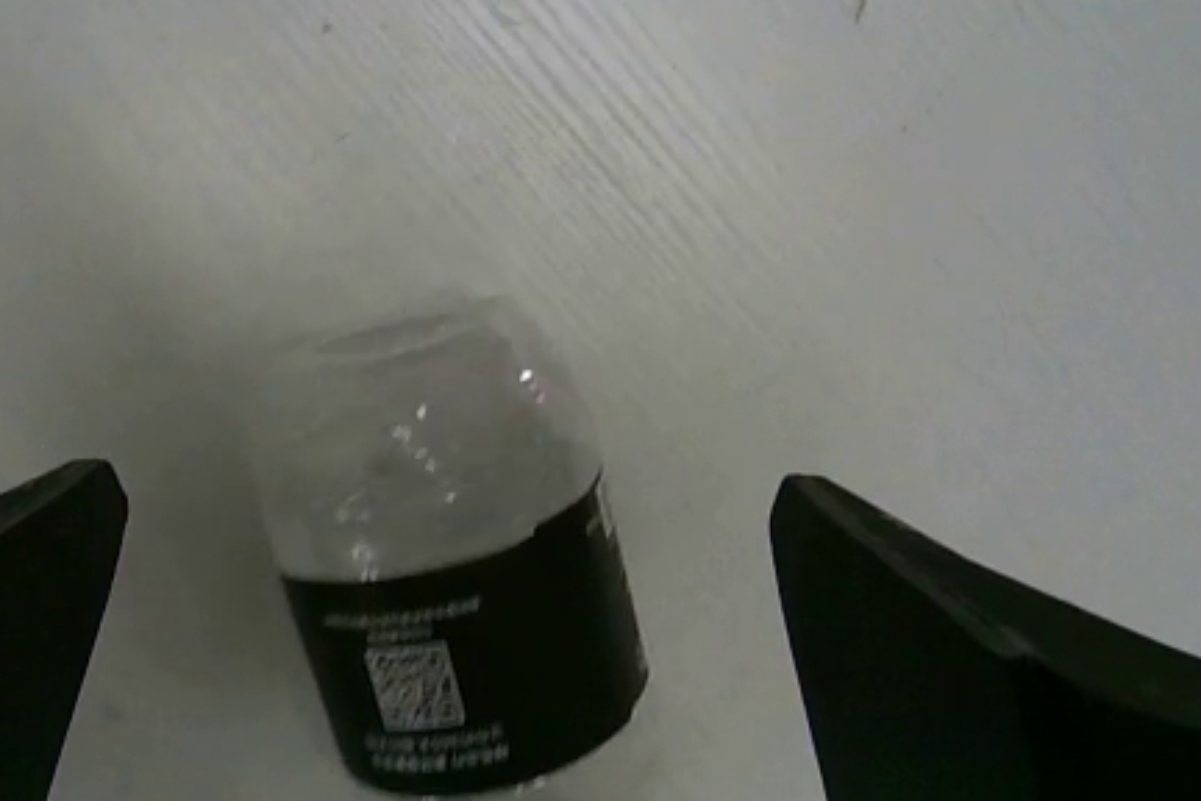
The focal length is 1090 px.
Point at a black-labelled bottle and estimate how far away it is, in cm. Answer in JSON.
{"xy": [423, 443], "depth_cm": 18.1}
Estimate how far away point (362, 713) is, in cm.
18.7
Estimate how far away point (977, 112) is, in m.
0.238
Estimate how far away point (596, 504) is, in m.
0.194
